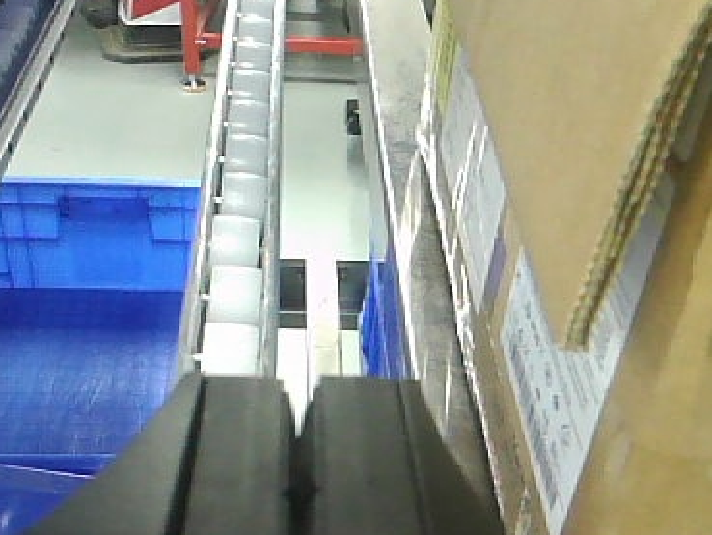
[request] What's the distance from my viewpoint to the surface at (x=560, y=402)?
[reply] 9.5 inches
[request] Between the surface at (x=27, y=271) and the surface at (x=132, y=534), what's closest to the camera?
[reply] the surface at (x=132, y=534)
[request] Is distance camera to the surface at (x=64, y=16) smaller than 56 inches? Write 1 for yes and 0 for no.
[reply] 1
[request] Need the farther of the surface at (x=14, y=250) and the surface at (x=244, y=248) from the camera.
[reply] the surface at (x=14, y=250)
